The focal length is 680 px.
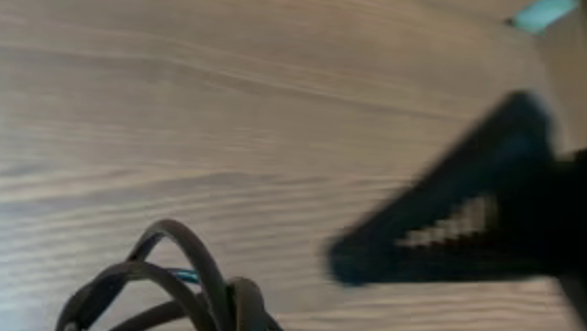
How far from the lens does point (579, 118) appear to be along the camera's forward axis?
3.180ft

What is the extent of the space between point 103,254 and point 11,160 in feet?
0.29

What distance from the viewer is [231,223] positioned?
546mm

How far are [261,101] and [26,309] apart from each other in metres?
0.29

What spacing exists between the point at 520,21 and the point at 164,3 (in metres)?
0.61

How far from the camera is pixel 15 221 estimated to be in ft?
1.44

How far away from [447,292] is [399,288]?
0.222 feet

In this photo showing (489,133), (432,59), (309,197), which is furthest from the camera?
(432,59)

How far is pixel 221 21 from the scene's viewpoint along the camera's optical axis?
0.64 m

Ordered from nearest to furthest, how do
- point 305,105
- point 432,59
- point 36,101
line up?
1. point 36,101
2. point 305,105
3. point 432,59

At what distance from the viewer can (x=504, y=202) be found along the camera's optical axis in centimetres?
20.6

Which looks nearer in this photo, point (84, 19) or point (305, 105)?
point (84, 19)

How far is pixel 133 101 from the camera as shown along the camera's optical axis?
539mm

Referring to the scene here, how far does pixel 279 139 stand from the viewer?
61.9 cm

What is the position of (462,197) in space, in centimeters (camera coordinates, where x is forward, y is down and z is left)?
(20.1, 1.0, -4.9)

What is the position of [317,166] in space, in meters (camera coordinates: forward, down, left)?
(0.633, 0.002, -0.022)

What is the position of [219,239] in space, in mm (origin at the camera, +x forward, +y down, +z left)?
(531, 59, 59)

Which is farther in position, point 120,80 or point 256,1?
point 256,1

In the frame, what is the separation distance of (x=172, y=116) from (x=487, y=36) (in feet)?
1.80

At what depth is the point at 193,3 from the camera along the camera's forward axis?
24.68 inches

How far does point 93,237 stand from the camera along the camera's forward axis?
46.7 cm

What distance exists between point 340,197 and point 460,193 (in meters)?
0.44

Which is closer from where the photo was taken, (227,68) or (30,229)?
(30,229)
